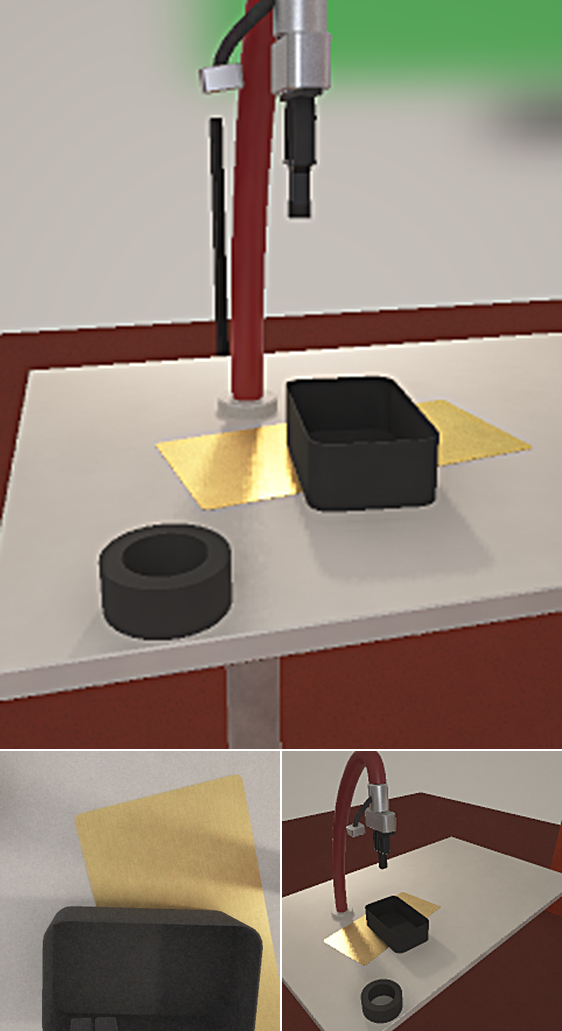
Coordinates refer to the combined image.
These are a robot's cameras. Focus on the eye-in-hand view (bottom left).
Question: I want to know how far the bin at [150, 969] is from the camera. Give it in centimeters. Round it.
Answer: I'd say 46 centimeters.

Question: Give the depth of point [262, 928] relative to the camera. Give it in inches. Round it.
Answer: I'd say 19 inches.

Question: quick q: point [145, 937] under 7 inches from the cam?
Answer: no

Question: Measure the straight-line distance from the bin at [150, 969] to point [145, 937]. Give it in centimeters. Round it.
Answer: approx 5 centimeters

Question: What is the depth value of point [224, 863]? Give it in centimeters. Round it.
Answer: I'd estimate 45 centimeters.

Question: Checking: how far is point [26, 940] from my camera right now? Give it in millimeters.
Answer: Looks like 435 millimeters.

